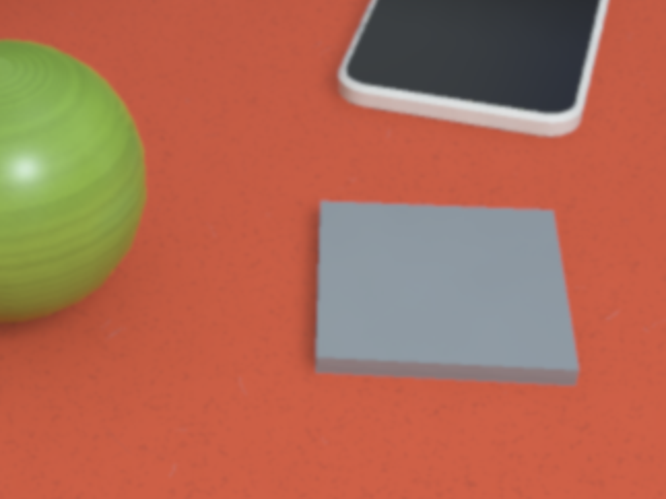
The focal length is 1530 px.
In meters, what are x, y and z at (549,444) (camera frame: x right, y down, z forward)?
(0.053, 0.048, 0.385)

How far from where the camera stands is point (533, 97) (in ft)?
1.61

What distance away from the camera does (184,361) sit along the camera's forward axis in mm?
401

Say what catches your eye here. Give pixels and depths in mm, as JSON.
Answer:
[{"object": "tile", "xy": [442, 293], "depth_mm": 419}, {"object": "phone", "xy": [489, 7], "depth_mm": 532}]

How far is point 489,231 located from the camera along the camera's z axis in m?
0.44

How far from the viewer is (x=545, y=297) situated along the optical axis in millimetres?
420

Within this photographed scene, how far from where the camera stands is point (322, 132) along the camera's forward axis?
0.48 meters

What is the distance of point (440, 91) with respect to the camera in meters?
0.49

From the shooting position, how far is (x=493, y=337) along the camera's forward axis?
406mm

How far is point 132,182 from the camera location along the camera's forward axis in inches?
15.30

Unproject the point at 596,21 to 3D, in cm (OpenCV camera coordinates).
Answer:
(8.7, -7.6, 52.7)
